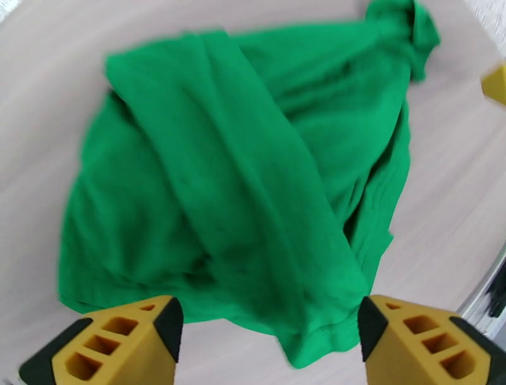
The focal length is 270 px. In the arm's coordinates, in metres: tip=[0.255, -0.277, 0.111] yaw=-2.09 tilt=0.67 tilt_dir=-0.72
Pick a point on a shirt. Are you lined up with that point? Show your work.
Shirt: pixel (253, 190)
Where the gripper would land if it went straight down: (245, 286)
Gap right in the image ≈ 0.002 m
Gap up in the image ≈ 0.057 m
Image right, in the arm's axes = (cos(yaw), sin(yaw)) = (cos(-2.09), sin(-2.09)) = (-0.496, -0.868)
Image up, in the arm's axes = (-sin(yaw), cos(yaw)) = (0.868, -0.496)
Move = gap right × image right + gap up × image up = 0.002 × (-0.496, -0.868) + 0.057 × (0.868, -0.496) = (0.048, -0.030) m
New position = tip + move = (0.255, -0.277) + (0.048, -0.030) = (0.303, -0.307) m
Length of the move = √(0.048² + (-0.030)²) = 0.057 m
Lined up (within 0.02 m)? 0.057 ≥ 0.02, so no
